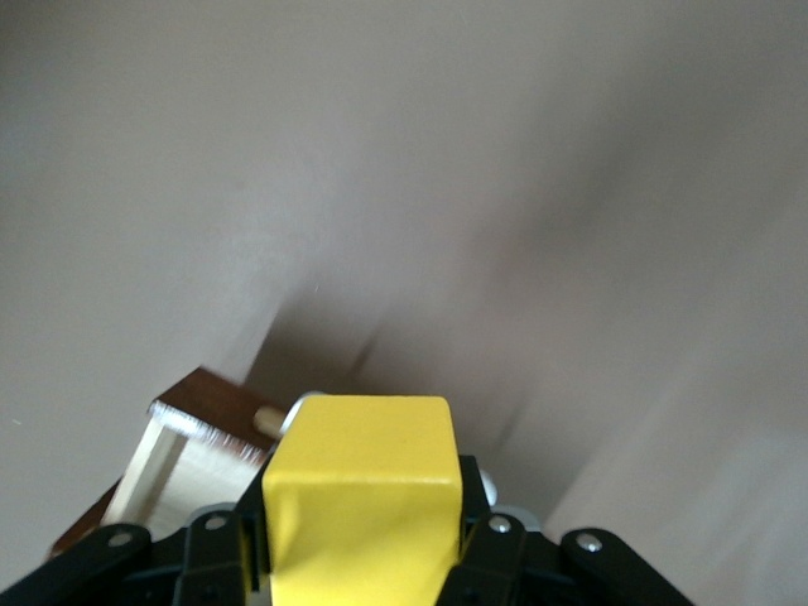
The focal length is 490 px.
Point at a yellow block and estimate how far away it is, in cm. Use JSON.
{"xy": [362, 489], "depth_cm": 12.1}
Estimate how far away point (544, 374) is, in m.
0.49
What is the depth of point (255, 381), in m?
0.50
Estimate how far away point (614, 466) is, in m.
0.51
